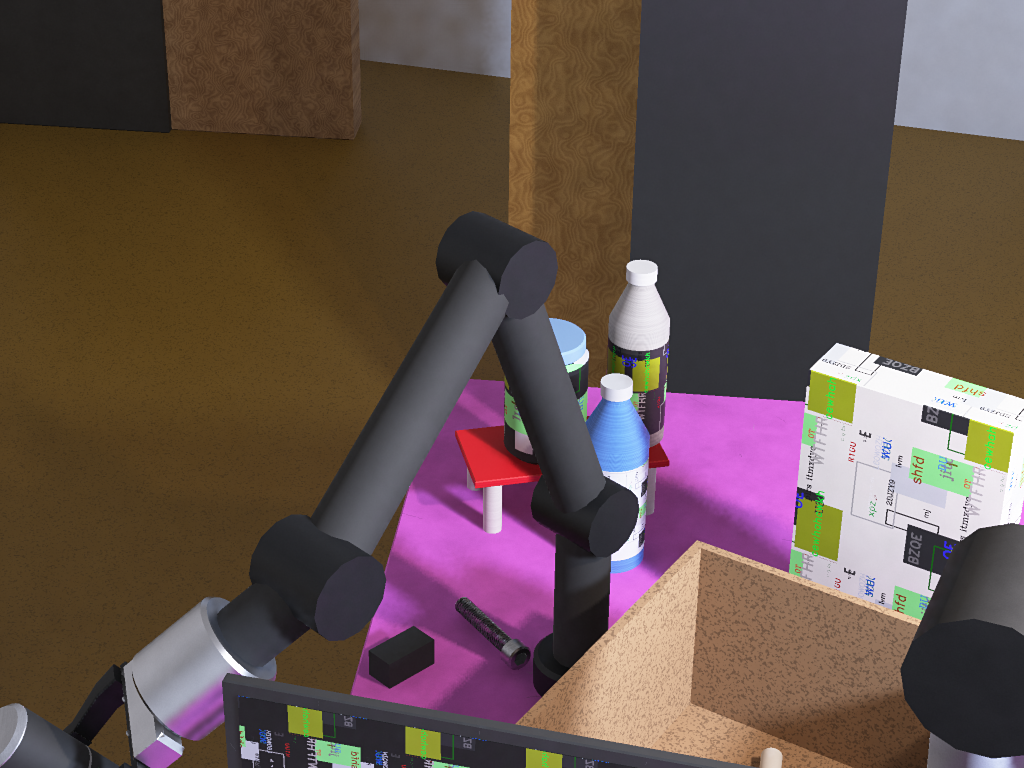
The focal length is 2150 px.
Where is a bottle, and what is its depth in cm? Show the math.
Position in the image: (641, 344)
Opposite edges: (607, 351), (667, 354)
Size in pixels = √((667 − 607)² + (354 − 351)²) = 60 px
Physical size ≈ 5.9 cm
Depth = focal length × physical size / size in pixels = 2150 × 5.9 / 60 = 211.4 cm
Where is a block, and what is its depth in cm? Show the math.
Position in the image: (401, 657)
Opposite edges: (370, 674), (433, 639)
Size in pixels = √((433 − 370)² + (674 − 639)²) = 72 px
Physical size ≈ 6.4 cm
Depth = focal length × physical size / size in pixels = 2150 × 6.4 / 72 = 191.1 cm
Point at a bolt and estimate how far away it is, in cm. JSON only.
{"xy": [494, 634], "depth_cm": 196.2}
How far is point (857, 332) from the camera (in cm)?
292.7
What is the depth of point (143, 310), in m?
4.14
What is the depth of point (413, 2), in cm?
512.2
